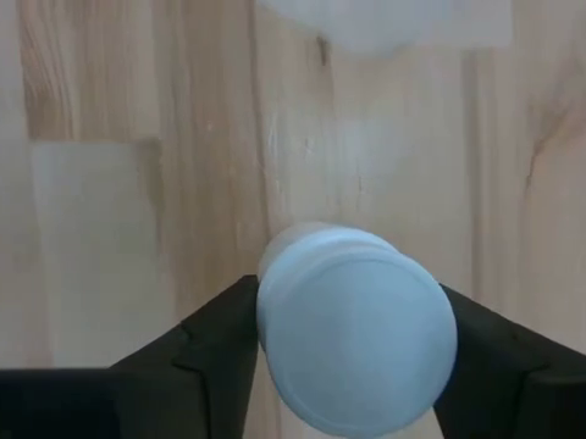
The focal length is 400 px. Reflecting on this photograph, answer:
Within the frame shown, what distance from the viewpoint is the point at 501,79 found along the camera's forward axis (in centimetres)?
14.8

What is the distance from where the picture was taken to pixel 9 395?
1.39 inches

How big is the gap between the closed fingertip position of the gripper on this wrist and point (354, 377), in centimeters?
3.7

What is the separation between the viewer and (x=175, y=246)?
0.140m

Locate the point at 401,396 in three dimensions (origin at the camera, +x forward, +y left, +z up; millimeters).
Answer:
(74, -20, -33)

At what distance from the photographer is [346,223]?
0.145m

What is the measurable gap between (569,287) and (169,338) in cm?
15.8

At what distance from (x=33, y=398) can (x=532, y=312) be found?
0.554 ft

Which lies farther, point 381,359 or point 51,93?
point 51,93

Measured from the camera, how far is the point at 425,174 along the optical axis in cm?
14.7

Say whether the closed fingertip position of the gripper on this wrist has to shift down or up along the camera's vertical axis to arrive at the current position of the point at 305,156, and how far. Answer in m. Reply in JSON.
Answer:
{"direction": "up", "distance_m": 0.042}

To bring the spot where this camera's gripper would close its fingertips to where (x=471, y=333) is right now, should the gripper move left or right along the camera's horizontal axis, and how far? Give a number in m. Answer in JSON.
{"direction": "right", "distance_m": 0.021}

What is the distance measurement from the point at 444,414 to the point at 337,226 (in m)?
0.075

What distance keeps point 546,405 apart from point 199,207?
11.4 centimetres

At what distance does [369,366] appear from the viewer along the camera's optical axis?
0.073m

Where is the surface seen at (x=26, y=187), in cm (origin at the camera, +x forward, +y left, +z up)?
(13.5, 9.1, 1.1)

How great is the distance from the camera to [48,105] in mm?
134

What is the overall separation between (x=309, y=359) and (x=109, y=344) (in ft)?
0.323

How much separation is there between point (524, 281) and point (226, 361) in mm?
131

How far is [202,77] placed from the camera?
13.8 cm

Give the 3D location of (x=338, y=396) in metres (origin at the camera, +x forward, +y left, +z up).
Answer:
(0.073, -0.009, -0.033)

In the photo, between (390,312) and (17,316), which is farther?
(17,316)

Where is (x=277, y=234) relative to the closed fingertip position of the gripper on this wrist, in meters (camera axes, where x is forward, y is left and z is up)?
(0.034, 0.017, 0.014)

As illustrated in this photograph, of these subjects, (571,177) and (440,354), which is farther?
(571,177)

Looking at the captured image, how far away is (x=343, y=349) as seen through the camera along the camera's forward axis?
7.3 cm
